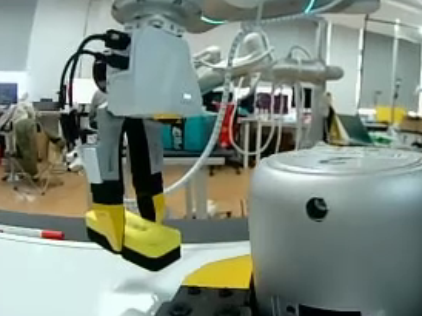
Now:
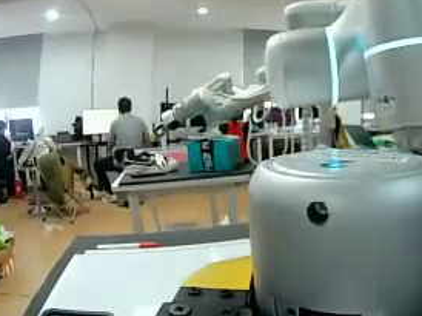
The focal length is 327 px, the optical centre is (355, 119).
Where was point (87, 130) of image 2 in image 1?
[73, 99]
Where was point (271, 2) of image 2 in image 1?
out of view
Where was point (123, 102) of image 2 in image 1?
hidden
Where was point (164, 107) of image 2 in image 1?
hidden
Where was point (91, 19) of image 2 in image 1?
out of view
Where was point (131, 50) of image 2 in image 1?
hidden
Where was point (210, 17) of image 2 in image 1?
out of view
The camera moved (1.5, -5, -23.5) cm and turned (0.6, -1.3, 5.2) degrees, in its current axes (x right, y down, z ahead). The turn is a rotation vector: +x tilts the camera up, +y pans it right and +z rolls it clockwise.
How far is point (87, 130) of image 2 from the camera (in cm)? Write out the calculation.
Same point in image 1: (73, 99)
Lens distortion: too large to triangulate
Depth by eye ≈ 337.7 cm
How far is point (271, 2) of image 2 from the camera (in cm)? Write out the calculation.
Same point in image 1: out of view, so can't triangulate
Depth by eye ≈ 405.7 cm
